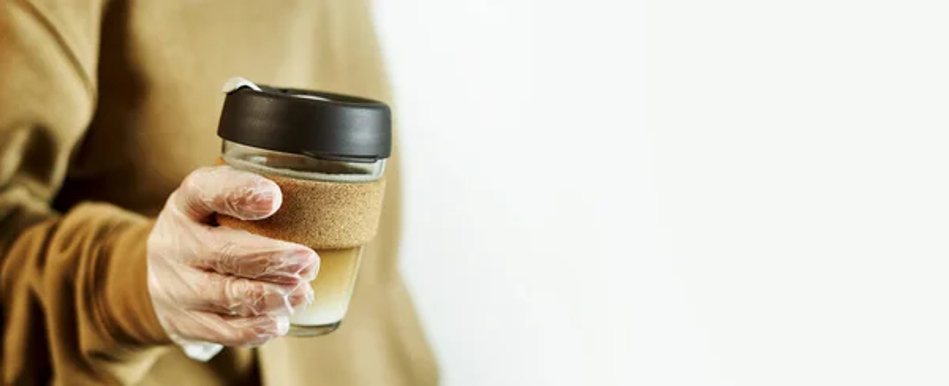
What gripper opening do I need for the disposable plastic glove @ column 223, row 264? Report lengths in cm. 9.9cm
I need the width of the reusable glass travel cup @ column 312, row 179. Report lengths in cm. 9.4cm
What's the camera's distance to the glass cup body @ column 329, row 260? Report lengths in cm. 74.3cm
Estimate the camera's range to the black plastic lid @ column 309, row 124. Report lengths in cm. 68.7cm
